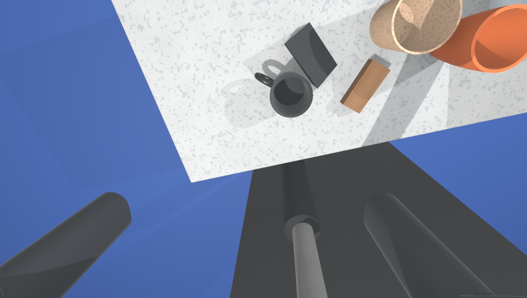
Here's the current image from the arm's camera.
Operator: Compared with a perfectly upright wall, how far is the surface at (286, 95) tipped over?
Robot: 90 deg
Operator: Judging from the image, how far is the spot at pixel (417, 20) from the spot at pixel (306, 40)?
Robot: 18.2 cm
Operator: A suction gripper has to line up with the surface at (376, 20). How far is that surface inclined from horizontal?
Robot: 85 deg
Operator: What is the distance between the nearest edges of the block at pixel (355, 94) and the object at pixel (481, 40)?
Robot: 6.8 cm
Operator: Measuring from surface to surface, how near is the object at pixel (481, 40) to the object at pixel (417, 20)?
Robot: 1.3 cm
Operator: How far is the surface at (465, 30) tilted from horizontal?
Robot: 87 deg
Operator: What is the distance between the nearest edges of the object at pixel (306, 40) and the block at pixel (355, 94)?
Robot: 4.3 cm
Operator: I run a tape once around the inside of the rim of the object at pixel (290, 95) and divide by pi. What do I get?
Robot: 6.1 cm
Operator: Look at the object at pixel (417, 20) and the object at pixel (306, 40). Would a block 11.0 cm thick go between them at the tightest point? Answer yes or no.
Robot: no
